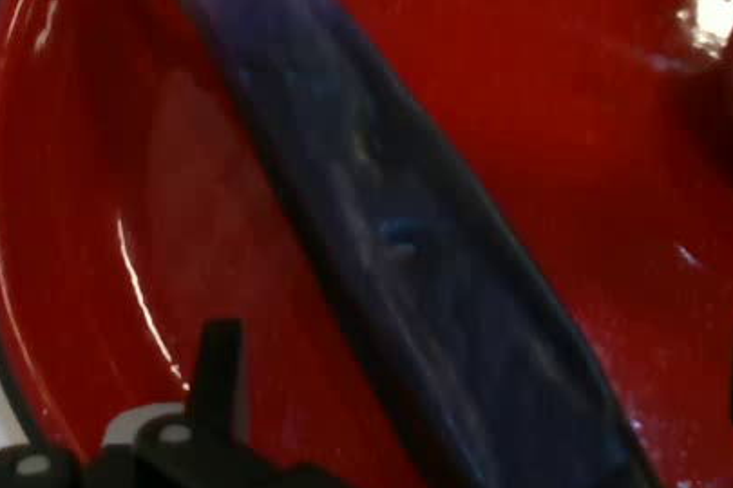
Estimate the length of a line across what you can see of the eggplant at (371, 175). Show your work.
Actual span ≈ 3.6 cm
Endpoints: (291, 219), (442, 137)
Span in pixels = √((442 − 291)² + (219 − 137)²) = 172 px
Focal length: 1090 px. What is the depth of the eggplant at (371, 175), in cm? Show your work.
Depth = focal length × actual span ÷ span in pixels = 1090 × 3.6 ÷ 172 = 22.8 cm
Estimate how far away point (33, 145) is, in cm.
25.2
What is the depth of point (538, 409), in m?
0.200
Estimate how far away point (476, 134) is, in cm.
26.7
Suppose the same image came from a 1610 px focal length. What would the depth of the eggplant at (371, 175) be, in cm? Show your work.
Depth = focal length × actual span ÷ span in pixels = 1610 × 3.6 ÷ 172 = 33.7 cm
